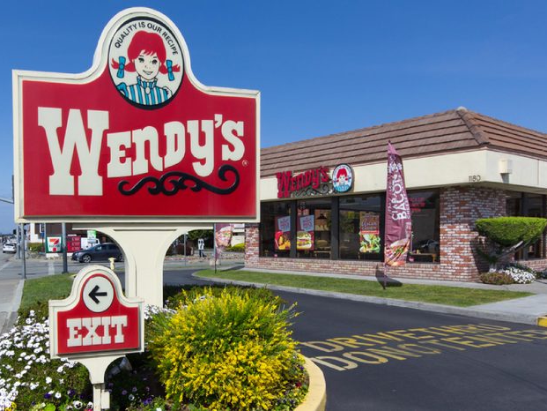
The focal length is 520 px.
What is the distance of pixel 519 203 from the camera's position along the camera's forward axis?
22039mm

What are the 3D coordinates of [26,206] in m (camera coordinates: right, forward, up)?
(-3.40, 7.10, -0.02)

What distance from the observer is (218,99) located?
329 inches

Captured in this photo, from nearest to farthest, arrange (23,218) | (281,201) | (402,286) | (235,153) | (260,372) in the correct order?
(260,372) → (23,218) → (235,153) → (402,286) → (281,201)

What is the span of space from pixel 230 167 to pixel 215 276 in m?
16.9

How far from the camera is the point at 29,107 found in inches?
280

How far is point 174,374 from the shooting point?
4.99 m

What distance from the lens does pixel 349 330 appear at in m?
10.9

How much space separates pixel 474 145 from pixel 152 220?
524 inches

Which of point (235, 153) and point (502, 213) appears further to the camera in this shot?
point (502, 213)

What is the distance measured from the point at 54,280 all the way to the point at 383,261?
13707mm

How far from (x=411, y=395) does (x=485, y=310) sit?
7439mm

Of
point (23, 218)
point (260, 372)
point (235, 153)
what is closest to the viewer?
point (260, 372)

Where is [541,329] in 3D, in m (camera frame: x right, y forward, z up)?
(5.80, 11.42, -2.68)

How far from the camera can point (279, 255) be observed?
26749mm

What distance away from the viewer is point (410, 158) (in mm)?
19780

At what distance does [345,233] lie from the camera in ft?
76.2

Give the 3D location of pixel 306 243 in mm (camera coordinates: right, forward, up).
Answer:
(1616, 25200, -1853)

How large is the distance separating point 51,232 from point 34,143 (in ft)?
221

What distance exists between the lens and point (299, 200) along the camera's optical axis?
25.6 meters

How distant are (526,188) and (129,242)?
57.7 feet

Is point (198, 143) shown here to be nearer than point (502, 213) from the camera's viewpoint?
Yes
